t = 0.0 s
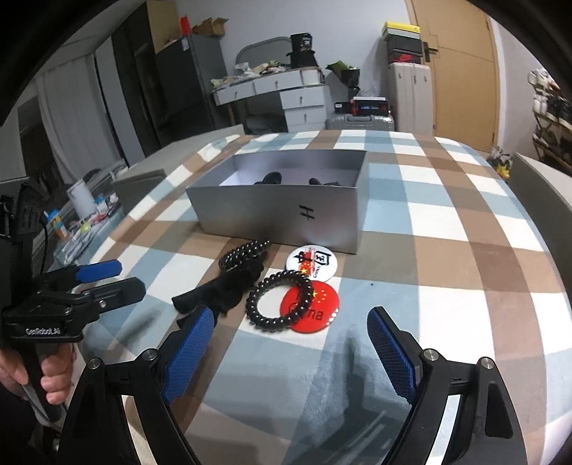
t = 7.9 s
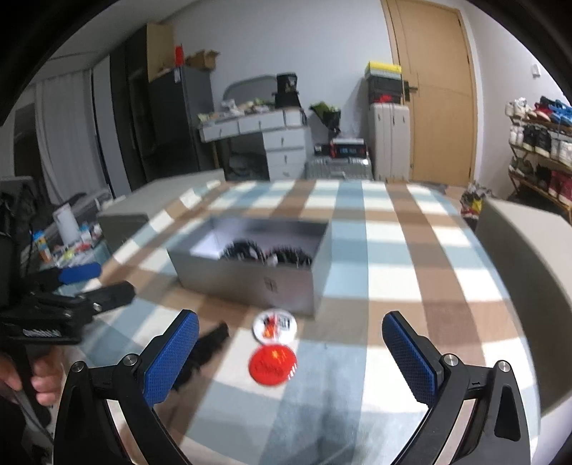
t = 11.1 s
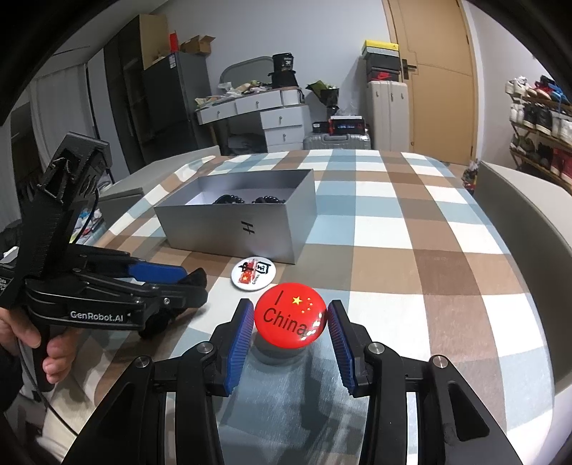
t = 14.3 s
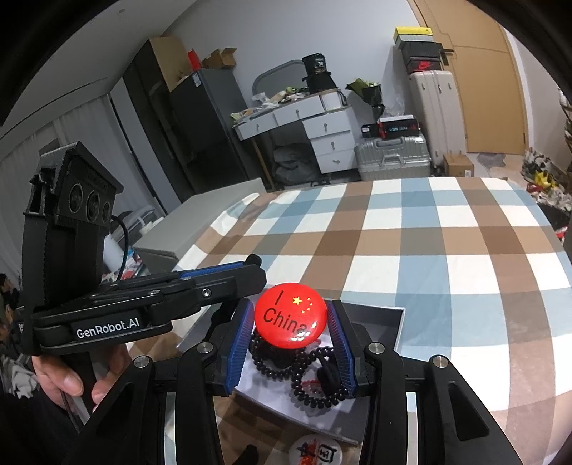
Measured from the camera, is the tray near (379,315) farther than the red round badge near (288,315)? Yes.
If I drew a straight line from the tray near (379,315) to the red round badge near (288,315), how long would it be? Measured point to point, the tray near (379,315) and the red round badge near (288,315) are 75 mm apart.
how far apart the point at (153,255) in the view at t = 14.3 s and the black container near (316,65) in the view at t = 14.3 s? From the point at (153,255) in the view at t = 14.3 s to the black container near (316,65) in the view at t = 14.3 s it is 1558 mm.
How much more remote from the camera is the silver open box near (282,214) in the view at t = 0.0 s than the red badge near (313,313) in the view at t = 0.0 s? The extra depth of the silver open box near (282,214) in the view at t = 0.0 s over the red badge near (313,313) in the view at t = 0.0 s is 44 mm.
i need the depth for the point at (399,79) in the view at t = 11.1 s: The camera sees the point at (399,79) in the view at t = 11.1 s at a depth of 1163 mm.
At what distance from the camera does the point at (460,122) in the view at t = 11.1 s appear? The point at (460,122) in the view at t = 11.1 s sits 1433 mm from the camera.
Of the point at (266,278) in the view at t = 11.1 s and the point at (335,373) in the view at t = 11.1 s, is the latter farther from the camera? No.
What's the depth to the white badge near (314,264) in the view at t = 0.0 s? The white badge near (314,264) in the view at t = 0.0 s has a depth from the camera of 180 mm.
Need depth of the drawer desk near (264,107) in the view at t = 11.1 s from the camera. The photo places the drawer desk near (264,107) in the view at t = 11.1 s at a depth of 1477 mm.
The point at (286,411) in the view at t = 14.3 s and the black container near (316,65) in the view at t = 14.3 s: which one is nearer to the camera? Of the point at (286,411) in the view at t = 14.3 s and the black container near (316,65) in the view at t = 14.3 s, the lower depth value goes to the point at (286,411) in the view at t = 14.3 s.
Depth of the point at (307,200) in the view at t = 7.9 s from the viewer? Along the camera's viewing axis, the point at (307,200) in the view at t = 7.9 s is 494 mm out.
